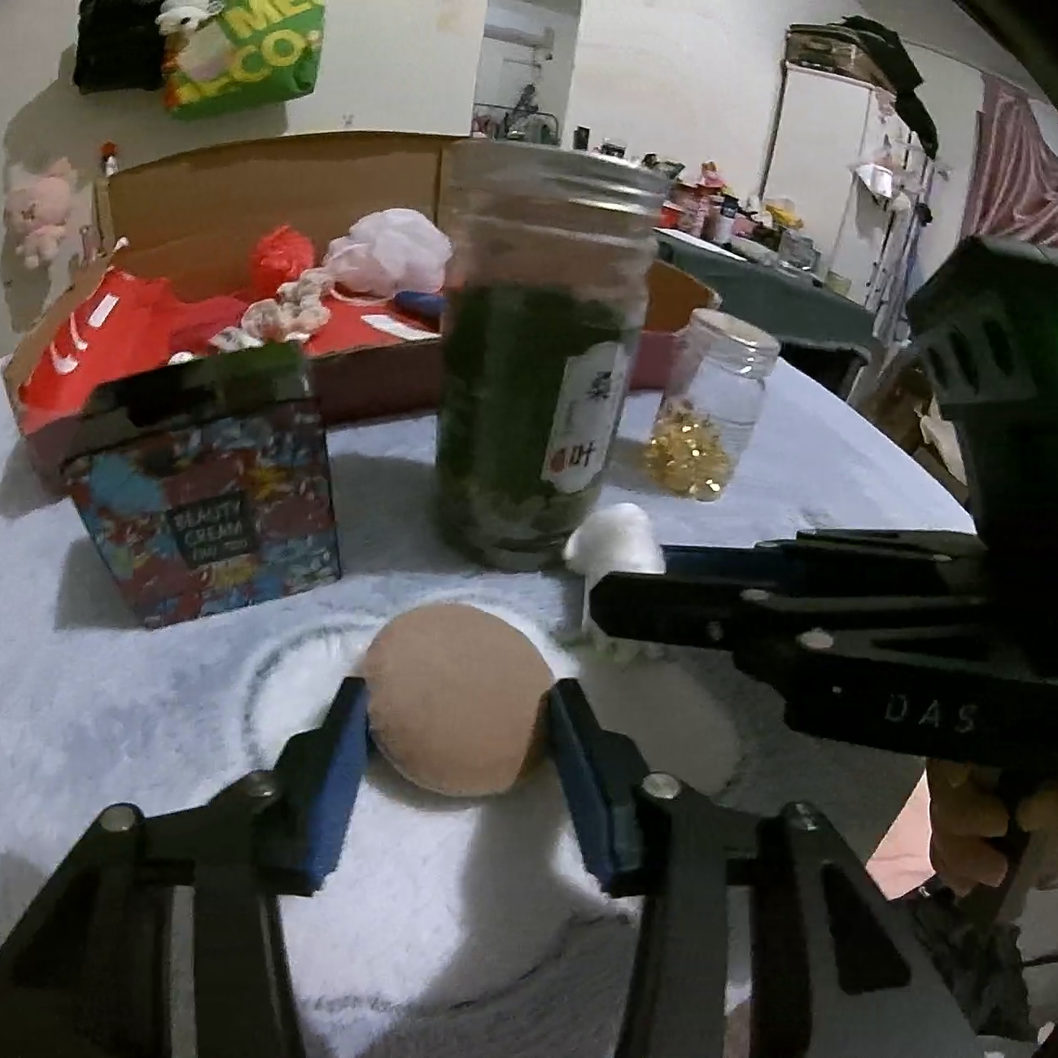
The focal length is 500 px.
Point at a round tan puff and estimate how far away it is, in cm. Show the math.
Pixel: (458, 704)
Edge pixels: (359, 665), (539, 732)
Span in the image = sqrt((539 - 359)^2 + (732 - 665)^2) = 192 px
Real span ≈ 4.6 cm
Depth = focal length * real span / span in the image = 500 * 4.6 / 192 = 12.0 cm
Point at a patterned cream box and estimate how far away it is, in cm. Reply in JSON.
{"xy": [214, 504], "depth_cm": 11.5}
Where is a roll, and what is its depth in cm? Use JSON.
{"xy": [614, 541], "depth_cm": 14.5}
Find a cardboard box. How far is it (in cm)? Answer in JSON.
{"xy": [295, 203], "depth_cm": 31.3}
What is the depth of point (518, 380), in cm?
11.9
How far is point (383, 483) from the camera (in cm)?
18.6
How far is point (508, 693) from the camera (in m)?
0.113
